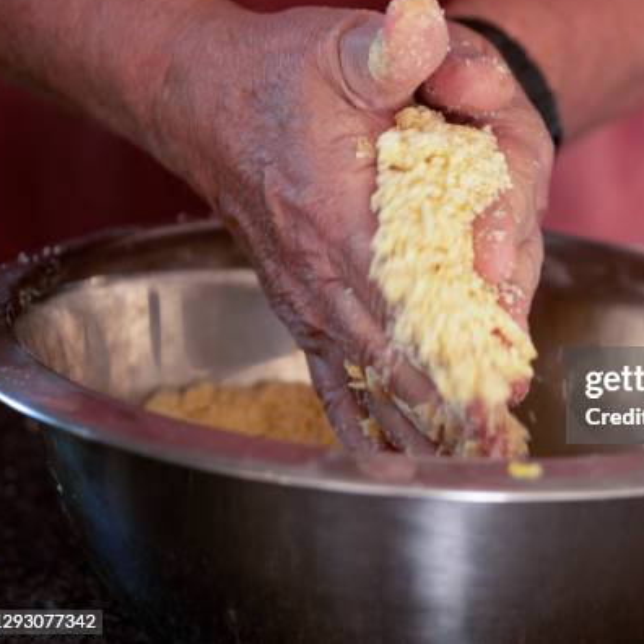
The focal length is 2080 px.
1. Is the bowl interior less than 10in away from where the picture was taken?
No
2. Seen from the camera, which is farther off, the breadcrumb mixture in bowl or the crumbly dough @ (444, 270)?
The breadcrumb mixture in bowl
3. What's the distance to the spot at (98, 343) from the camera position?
About 31.4in
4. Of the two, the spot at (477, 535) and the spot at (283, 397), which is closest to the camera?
The spot at (477, 535)
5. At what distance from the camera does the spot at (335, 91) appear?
About 28.0in
